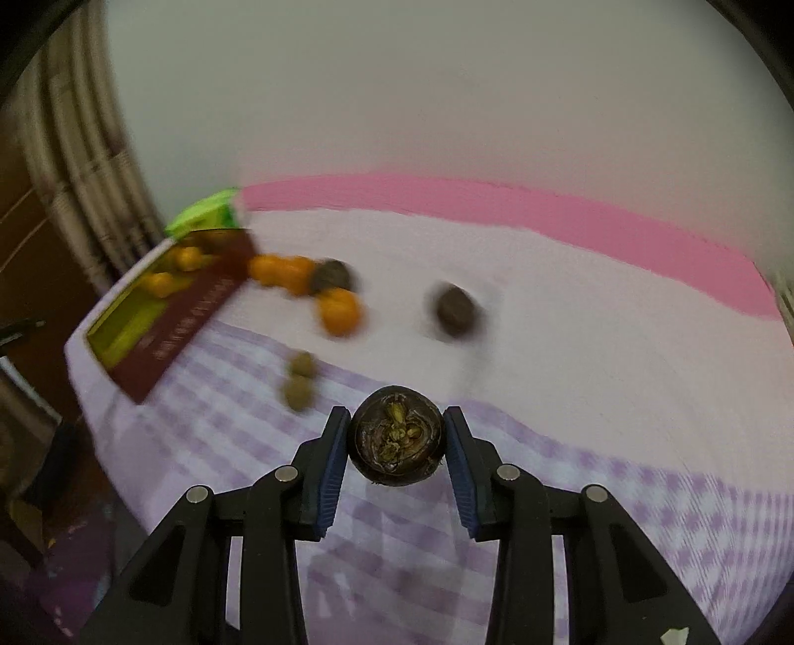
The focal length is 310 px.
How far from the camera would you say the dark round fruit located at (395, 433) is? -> 10.5 centimetres
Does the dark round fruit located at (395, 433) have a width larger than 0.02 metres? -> Yes
